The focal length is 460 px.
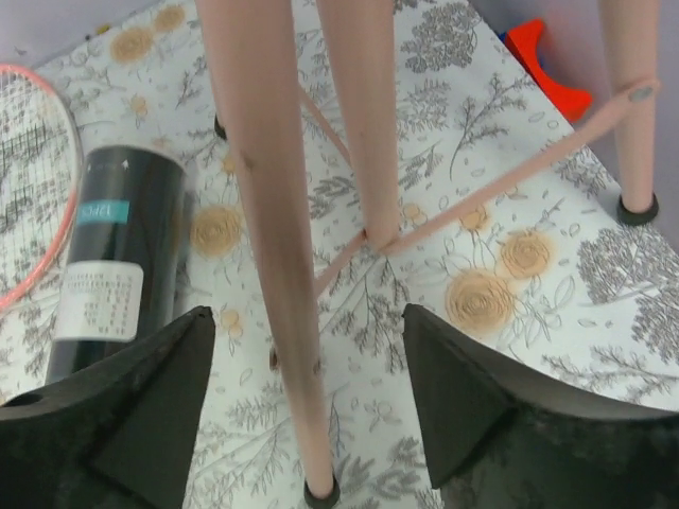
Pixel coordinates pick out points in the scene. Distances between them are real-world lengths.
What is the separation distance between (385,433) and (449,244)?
12.1cm

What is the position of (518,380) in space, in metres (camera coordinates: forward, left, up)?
(0.087, -0.033, -0.024)

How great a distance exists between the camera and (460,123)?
0.32 meters

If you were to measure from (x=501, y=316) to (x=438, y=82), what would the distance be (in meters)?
0.17

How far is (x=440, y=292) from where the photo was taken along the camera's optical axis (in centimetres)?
28.6

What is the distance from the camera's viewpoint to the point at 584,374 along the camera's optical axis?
26.1 centimetres

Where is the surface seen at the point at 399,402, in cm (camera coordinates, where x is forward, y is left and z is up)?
(26.8, -3.4, -8.6)

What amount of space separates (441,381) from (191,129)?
0.31 metres

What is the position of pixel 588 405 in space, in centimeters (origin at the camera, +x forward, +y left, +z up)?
(7.3, -3.8, -2.3)

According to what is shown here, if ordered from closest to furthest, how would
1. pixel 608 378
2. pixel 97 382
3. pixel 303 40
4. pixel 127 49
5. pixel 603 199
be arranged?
pixel 97 382 → pixel 608 378 → pixel 603 199 → pixel 303 40 → pixel 127 49

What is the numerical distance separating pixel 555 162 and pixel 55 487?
0.30 meters

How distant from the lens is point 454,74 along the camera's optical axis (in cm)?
33.4

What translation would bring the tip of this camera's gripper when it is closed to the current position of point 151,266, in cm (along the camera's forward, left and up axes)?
(11.4, 10.0, 1.3)

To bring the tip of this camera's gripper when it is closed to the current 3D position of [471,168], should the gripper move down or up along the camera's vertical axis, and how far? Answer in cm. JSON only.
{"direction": "up", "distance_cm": 7.7}

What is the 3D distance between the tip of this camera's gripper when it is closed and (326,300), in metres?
0.15

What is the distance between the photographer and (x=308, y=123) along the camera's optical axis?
1.107 feet

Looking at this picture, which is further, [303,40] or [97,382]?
[303,40]

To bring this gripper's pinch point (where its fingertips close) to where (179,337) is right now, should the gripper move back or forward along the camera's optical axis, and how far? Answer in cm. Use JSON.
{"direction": "back", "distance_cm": 3.8}

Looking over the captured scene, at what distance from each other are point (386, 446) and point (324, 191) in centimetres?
16.8

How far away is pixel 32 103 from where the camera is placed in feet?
1.25

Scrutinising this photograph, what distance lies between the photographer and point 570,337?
26.8 centimetres

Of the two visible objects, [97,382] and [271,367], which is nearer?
[97,382]

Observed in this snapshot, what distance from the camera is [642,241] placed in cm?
27.9

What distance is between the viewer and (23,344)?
312 mm

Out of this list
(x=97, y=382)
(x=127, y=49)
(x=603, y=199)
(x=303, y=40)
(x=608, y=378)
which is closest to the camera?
(x=97, y=382)

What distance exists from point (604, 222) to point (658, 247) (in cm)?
3.1

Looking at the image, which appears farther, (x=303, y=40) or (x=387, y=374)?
(x=303, y=40)
